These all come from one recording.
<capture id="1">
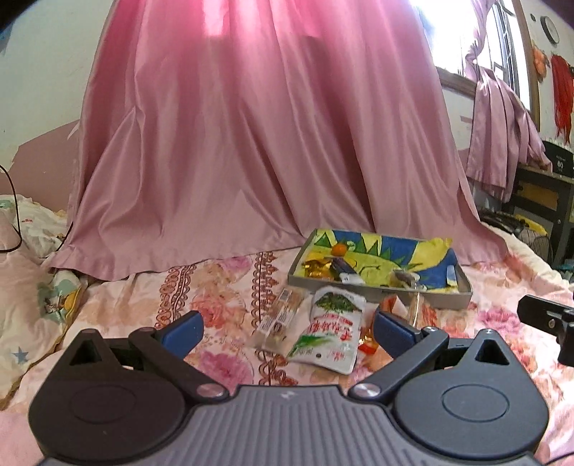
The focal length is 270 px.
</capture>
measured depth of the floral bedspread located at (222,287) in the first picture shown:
19 inches
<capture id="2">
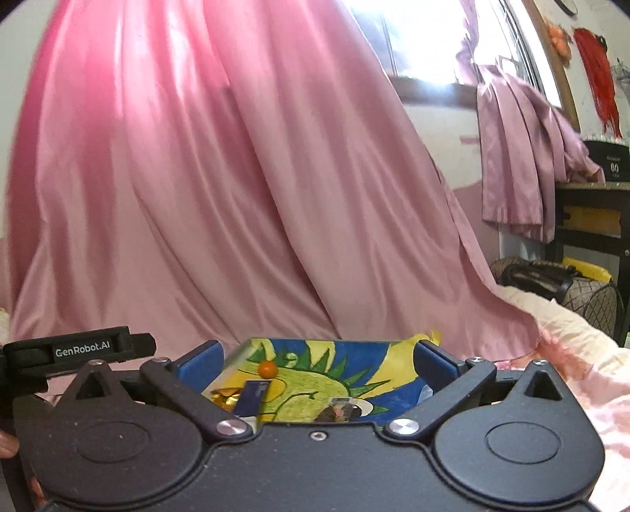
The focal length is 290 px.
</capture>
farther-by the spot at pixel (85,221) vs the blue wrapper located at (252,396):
4 inches
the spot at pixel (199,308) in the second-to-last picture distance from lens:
17 inches
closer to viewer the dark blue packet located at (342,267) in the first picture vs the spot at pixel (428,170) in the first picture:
the dark blue packet located at (342,267) in the first picture
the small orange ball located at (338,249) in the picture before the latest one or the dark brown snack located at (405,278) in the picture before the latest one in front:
the dark brown snack
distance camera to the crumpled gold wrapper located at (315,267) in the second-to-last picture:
22 inches
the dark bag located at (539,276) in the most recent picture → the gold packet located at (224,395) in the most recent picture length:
27 inches
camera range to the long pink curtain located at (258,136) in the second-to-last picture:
24 inches
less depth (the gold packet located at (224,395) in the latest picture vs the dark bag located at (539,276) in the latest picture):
the gold packet
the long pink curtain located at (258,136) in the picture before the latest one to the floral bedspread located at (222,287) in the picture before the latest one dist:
15 inches
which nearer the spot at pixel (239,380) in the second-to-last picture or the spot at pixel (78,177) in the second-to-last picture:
the spot at pixel (239,380) in the second-to-last picture
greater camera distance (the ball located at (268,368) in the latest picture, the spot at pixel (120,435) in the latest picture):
the ball located at (268,368) in the latest picture
